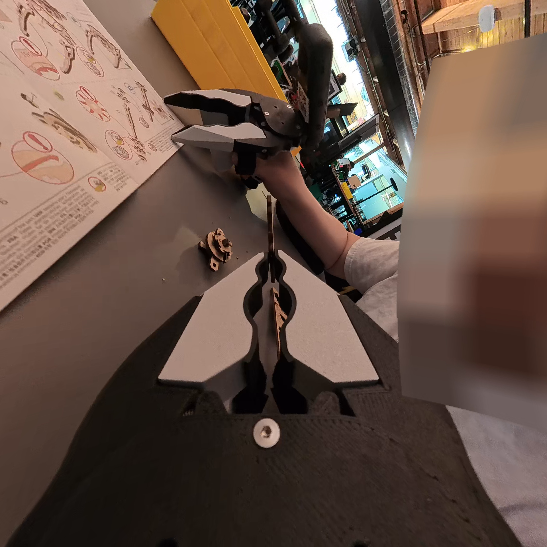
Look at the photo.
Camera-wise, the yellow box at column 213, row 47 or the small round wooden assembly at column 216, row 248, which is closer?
small round wooden assembly
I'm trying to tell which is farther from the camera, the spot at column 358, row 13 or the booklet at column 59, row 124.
spot at column 358, row 13
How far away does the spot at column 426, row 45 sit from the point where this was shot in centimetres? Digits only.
438.0
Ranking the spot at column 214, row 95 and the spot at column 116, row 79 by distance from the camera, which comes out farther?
spot at column 214, row 95
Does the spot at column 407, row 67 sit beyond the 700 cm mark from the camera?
no
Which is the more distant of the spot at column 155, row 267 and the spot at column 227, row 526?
spot at column 155, row 267
